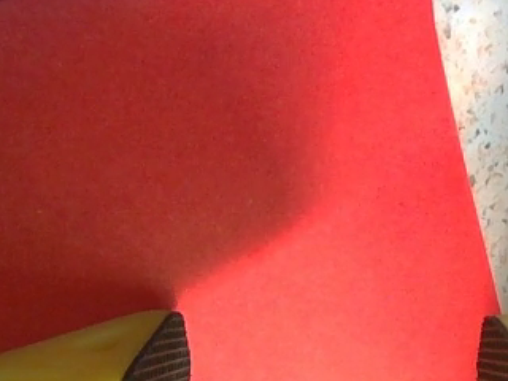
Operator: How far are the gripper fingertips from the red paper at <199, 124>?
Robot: 0.038 m.
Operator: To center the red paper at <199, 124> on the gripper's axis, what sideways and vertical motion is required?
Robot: 0.019 m left, then 0.031 m up.
